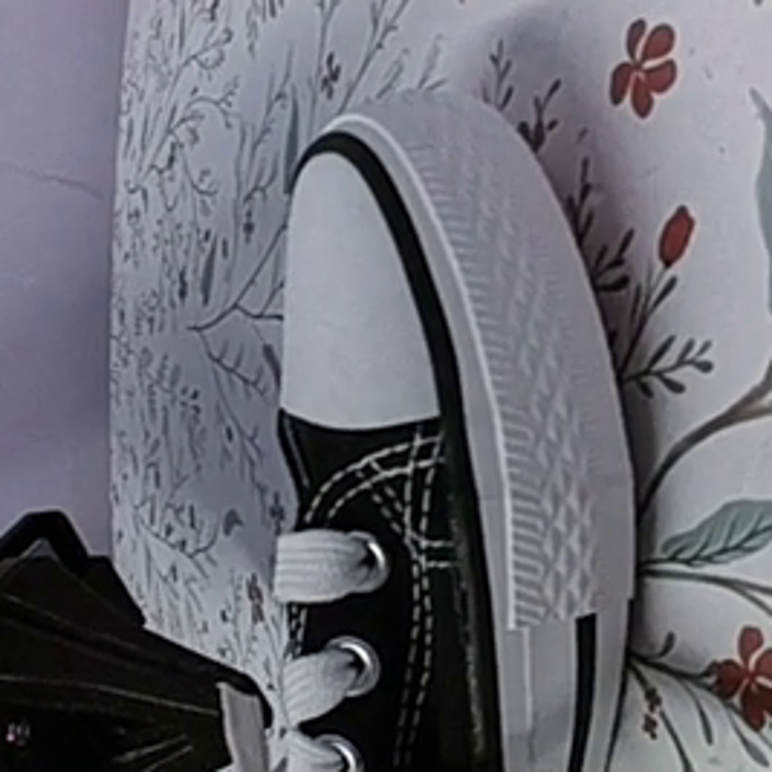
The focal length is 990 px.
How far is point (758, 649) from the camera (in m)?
0.131
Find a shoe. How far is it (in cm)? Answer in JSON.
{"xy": [452, 565], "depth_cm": 13.9}
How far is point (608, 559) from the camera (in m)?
0.144
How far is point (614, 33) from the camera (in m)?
0.161
